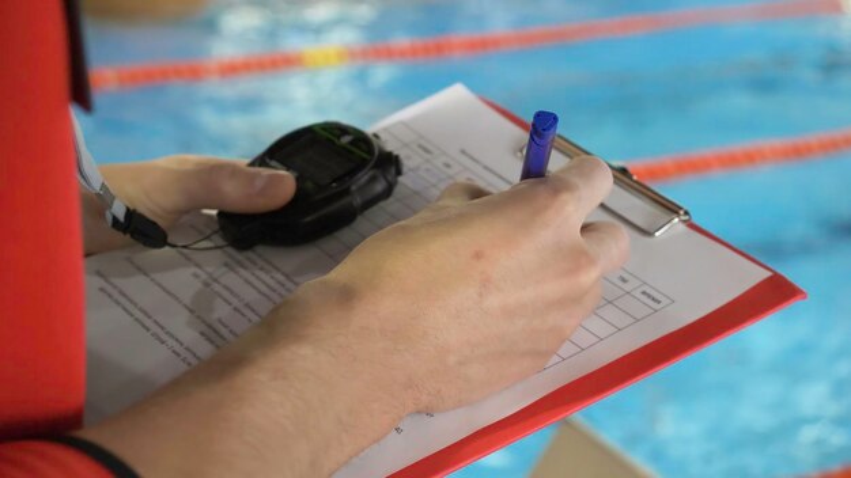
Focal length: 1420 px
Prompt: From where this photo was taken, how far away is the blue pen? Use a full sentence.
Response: Seen from the camera, the blue pen lies at a depth of 71.3 cm.

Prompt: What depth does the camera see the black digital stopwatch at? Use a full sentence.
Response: The range from the camera to the black digital stopwatch is 78.4 cm.

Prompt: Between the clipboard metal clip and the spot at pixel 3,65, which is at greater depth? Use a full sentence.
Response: Checking the clipboard metal clip against the spot at pixel 3,65, the farther from the camera turns out to be the clipboard metal clip.

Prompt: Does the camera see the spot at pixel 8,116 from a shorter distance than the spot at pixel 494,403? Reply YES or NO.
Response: YES

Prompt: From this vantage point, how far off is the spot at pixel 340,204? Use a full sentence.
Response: From the look of it, the spot at pixel 340,204 is 78.0 cm from the camera.

